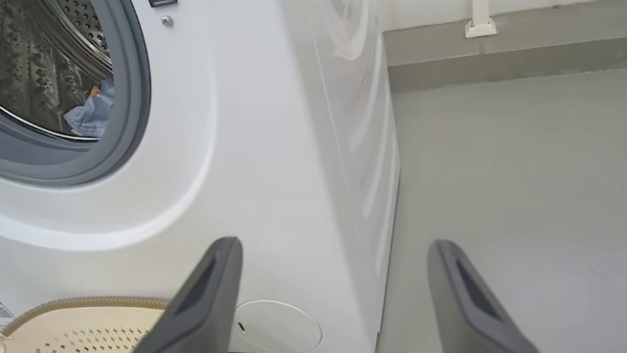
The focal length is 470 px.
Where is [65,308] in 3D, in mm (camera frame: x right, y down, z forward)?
(-304, 162, 577)

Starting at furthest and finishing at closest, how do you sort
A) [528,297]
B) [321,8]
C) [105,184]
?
[528,297] > [105,184] > [321,8]

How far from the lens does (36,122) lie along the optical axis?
1.801 ft

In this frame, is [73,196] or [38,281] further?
[38,281]

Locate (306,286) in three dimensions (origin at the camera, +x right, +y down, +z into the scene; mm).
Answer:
(-7, 111, 475)

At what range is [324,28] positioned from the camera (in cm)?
40.2

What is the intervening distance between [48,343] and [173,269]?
236 mm

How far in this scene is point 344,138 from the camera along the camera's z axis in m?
0.442

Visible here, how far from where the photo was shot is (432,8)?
41.79 inches

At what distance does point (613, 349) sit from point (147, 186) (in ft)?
1.665

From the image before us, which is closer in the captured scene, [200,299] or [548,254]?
[200,299]

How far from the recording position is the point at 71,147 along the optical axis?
0.514 m

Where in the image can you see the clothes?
[94, 114]

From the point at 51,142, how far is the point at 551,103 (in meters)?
0.850

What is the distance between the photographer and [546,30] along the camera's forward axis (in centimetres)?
99.4

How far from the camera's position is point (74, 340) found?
60.0cm

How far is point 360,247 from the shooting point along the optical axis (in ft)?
1.599

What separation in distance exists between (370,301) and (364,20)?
0.330 meters
